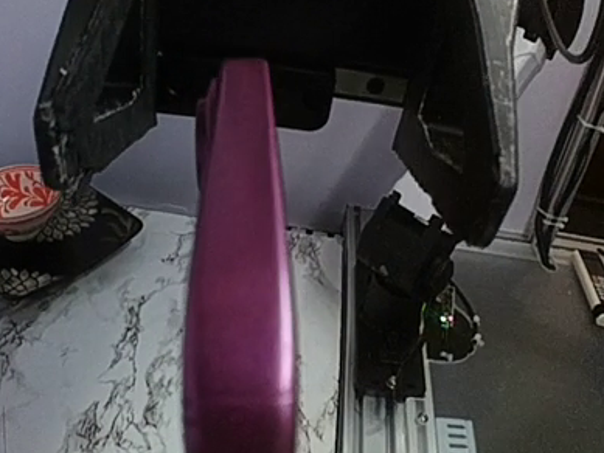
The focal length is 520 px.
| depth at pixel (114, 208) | 61.4 cm |
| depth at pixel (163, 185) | 72.2 cm |
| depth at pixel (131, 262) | 57.8 cm |
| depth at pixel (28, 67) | 63.9 cm |
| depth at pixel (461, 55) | 9.5 cm |
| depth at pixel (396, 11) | 13.4 cm |
